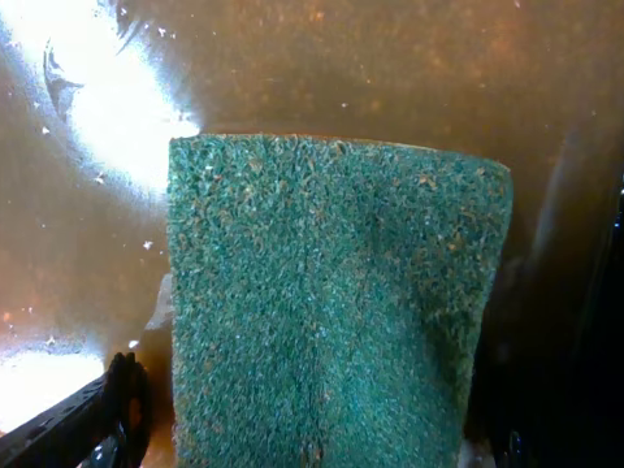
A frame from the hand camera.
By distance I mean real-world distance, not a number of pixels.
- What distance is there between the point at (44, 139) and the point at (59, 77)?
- 0.5 inches
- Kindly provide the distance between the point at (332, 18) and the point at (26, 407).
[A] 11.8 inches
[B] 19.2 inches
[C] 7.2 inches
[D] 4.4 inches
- D
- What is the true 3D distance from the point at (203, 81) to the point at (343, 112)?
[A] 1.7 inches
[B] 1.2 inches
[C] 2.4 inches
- B
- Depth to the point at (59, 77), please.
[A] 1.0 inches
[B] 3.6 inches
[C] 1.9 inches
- B
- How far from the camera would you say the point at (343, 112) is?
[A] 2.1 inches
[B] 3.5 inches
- B
